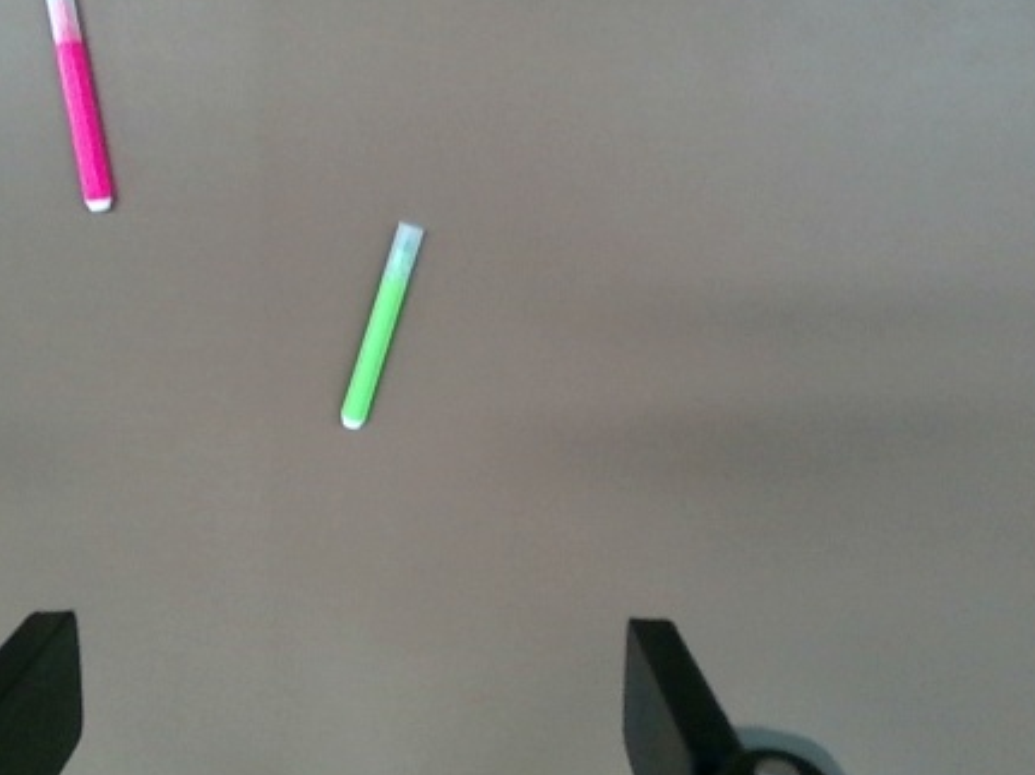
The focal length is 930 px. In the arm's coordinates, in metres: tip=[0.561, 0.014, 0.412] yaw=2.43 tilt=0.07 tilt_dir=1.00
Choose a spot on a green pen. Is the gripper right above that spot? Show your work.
Green pen: pixel (404, 245)
Going straight down, the gripper lands at: (392, 277)
Offset right in the image ≈ 0.007 m
Offset up in the image ≈ 0.019 m
Image right, in the arm's axes = (cos(yaw), sin(yaw)) = (cos(2.43), sin(2.43)) = (-0.757, 0.653)
Image up, in the arm's axes = (-sin(yaw), cos(yaw)) = (-0.653, -0.757)
Move = offset right × image right + offset up × image up = 0.007 × (-0.757, 0.653) + 0.019 × (-0.653, -0.757) = (-0.018, -0.010) m
New position = tip + move = (0.561, 0.014) + (-0.018, -0.010) = (0.543, 0.004) m
Length of the move = √((-0.018)² + (-0.010)²) = 0.021 m
Lined up (within 0.02 m)? 0.021 ≥ 0.02, so no
